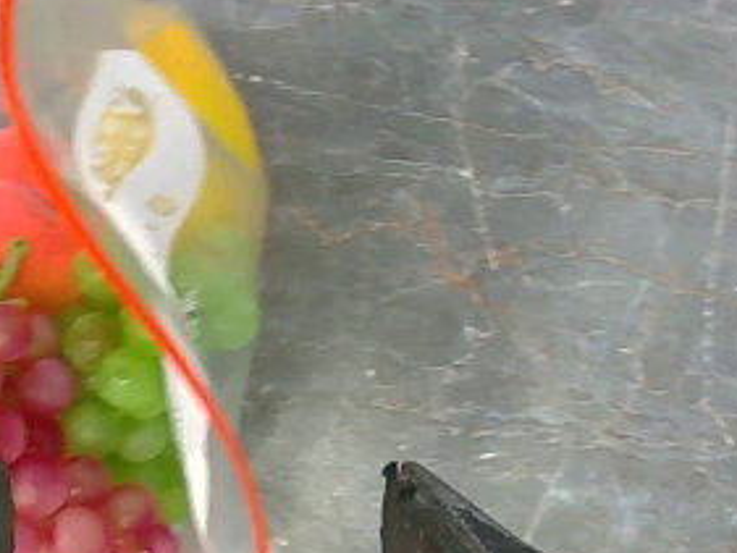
how far between the spot at (662, 190) and the spot at (305, 517)
In centimeters, please. around 16.8 centimetres
From where this photo was taken, how far away is the spot at (725, 551) (centimeters)? around 34.9 centimetres
What is the depth value of the spot at (305, 517) (centimeters)? around 37.1 centimetres
What is the depth value of the spot at (662, 190) (centimeters)? around 36.9 centimetres
How far is the spot at (651, 431) from where the picture was taken (centimeters)? around 35.8 centimetres
Estimate how far from the lens the spot at (428, 373) is. In centimeters, please. around 37.2 centimetres
